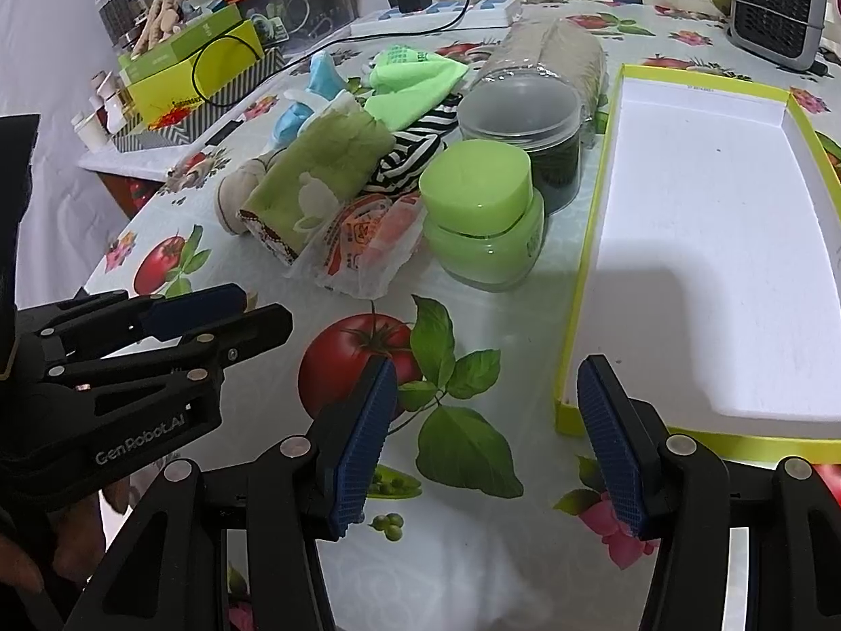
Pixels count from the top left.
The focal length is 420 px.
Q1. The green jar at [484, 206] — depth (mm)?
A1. Around 171 millimeters

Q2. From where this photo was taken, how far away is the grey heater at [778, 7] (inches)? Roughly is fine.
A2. Around 12 inches

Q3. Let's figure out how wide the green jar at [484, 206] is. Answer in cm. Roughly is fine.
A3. Around 6 centimeters

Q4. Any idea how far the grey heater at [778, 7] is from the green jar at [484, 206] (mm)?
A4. Around 439 millimeters

